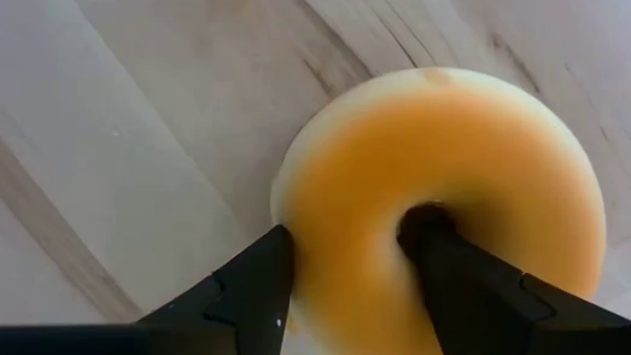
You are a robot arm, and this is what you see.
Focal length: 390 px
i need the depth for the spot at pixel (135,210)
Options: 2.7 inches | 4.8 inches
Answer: 4.8 inches
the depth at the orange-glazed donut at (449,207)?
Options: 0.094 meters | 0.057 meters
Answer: 0.094 meters
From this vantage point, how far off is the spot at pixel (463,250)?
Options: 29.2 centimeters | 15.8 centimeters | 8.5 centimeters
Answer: 8.5 centimeters
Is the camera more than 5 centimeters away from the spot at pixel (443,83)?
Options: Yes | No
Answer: Yes
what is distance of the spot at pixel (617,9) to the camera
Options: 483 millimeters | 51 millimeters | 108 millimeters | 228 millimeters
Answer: 108 millimeters
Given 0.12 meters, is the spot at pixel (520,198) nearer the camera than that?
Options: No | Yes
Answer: Yes
